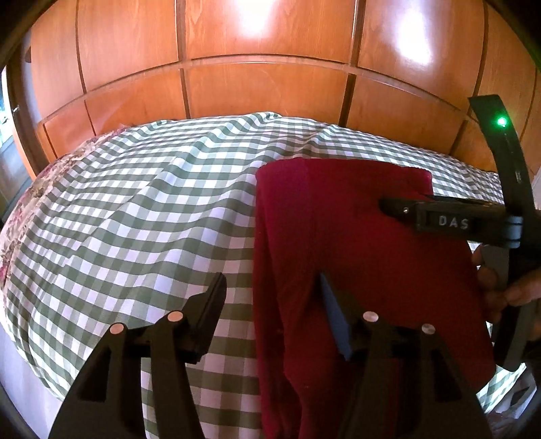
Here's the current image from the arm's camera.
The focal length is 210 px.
[INFO] pixel of the dark red garment: [338, 236]
[INFO] estimated depth of the spot at pixel [162, 214]: 0.227 metres.
[INFO] the spot at pixel [210, 229] distance from viewpoint: 0.204 metres.
